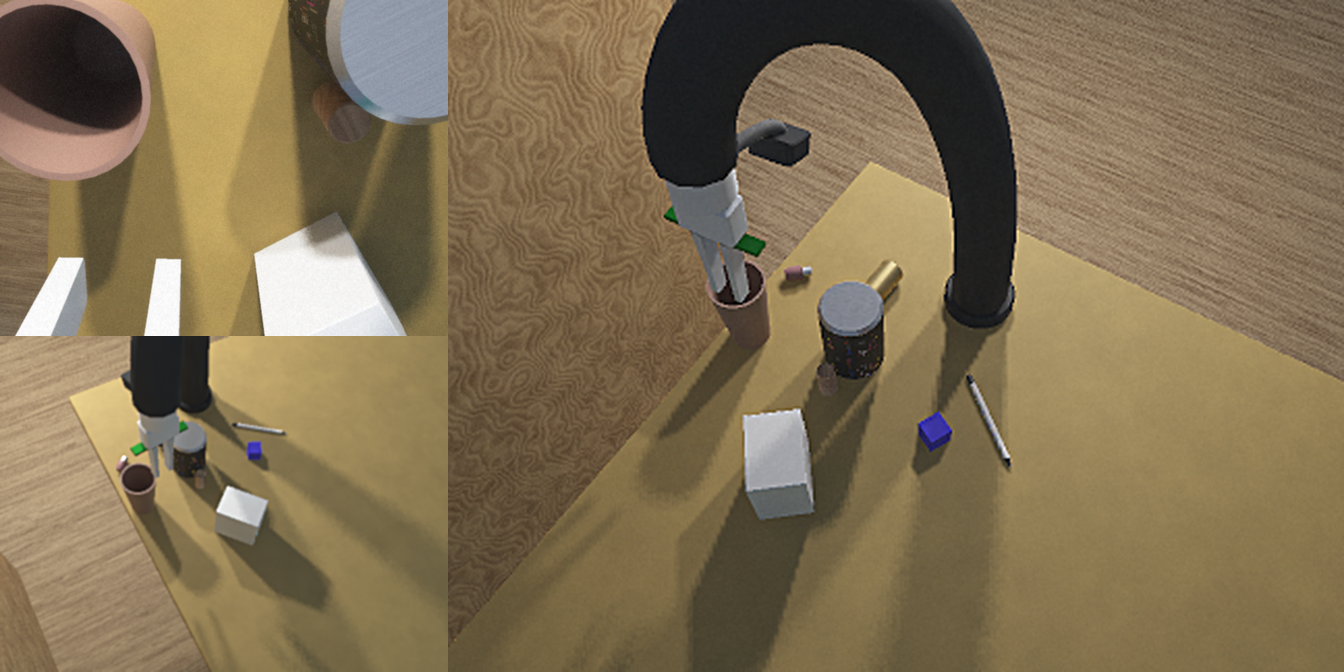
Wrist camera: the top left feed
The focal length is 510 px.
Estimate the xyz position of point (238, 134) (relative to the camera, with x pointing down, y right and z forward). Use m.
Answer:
(-0.020, 0.009, 0.306)

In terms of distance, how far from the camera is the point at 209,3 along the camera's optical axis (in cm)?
27.6

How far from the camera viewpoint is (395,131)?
1.005 feet

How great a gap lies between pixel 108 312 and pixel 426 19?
279 millimetres

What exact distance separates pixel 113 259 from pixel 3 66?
0.169m

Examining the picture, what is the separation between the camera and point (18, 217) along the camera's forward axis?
3.900ft

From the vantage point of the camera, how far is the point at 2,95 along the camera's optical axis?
0.204 meters

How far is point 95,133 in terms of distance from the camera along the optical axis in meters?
0.227

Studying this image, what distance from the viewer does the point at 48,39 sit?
0.243 m

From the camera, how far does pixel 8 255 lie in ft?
4.027

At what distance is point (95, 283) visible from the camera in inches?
13.60

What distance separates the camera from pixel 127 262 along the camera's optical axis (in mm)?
339

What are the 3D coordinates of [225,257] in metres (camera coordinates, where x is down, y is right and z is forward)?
(0.060, 0.001, 0.339)

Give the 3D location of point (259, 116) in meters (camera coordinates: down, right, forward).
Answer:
(-0.030, 0.021, 0.302)

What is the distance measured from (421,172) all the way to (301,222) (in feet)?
0.261
